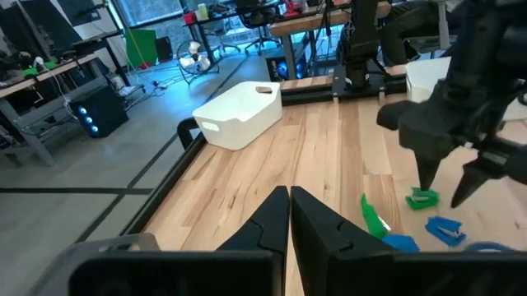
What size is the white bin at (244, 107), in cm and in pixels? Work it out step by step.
Physical span ≈ 21.2 cm
Opposite edges: (205, 137), (280, 92)
Span in the image = sqrt((280 - 205)^2 + (137 - 92)^2) = 87 px
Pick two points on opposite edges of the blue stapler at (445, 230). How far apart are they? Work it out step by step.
Physical span ≈ 2.7 cm
Opposite edges: (440, 239), (452, 220)
Span in the image = sqrt((452 - 440)^2 + (239 - 220)^2) = 22 px
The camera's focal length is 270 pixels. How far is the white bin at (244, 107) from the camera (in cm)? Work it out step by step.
Depth = focal length * physical span / span in the image = 270 * 21.2 / 87 = 65.8 cm
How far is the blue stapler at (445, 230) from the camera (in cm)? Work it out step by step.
Depth = focal length * physical span / span in the image = 270 * 2.7 / 22 = 33.1 cm
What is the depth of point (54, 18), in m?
3.358
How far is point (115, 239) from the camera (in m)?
0.336
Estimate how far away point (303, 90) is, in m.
0.741
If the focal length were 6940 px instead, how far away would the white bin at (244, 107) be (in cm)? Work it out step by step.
Depth = focal length * physical span / span in the image = 6940 * 21.2 / 87 = 1691.1 cm
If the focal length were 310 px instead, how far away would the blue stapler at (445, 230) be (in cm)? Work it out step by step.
Depth = focal length * physical span / span in the image = 310 * 2.7 / 22 = 38.0 cm
